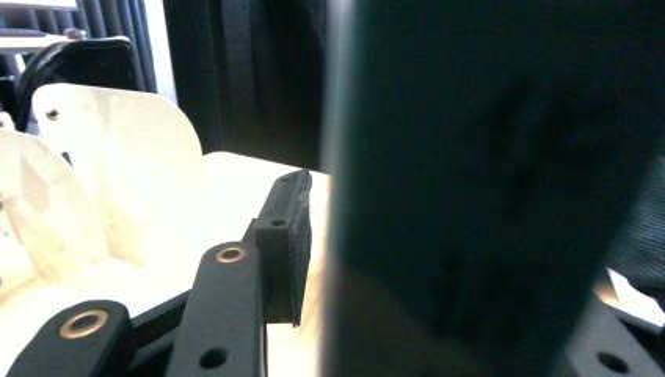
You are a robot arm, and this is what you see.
Prompt: distance from camera to pixel (250, 145)? (Unit: centimetres) A rough figure will do. Answer in a sentence.
Response: The distance between the camera and pixel (250, 145) comes out to 148 centimeters.

Prompt: Estimate the camera's range to pixel (157, 164). (Unit: centimetres) A rough figure will do. Tell me briefly.
Response: From the lens, pixel (157, 164) is about 27 centimeters away.

Prompt: How far is pixel (289, 121) from where the picture was taken? (Unit: centimetres) A rough figure will do. Tell me briefly.
Response: The camera sees pixel (289, 121) at a depth of 141 centimeters.

